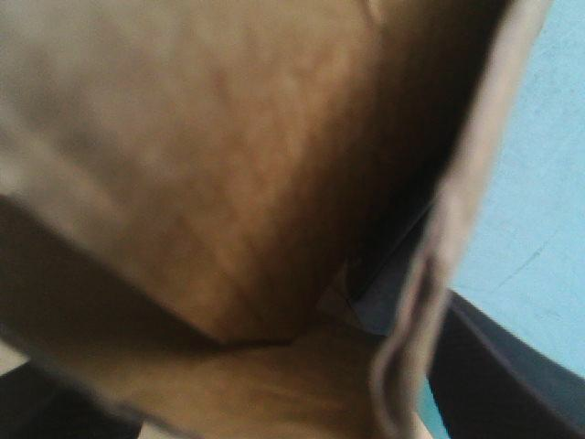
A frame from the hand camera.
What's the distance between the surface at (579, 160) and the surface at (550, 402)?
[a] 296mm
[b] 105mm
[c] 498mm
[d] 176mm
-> d
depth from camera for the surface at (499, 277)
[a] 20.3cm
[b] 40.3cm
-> a
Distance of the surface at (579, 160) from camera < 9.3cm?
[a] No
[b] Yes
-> a
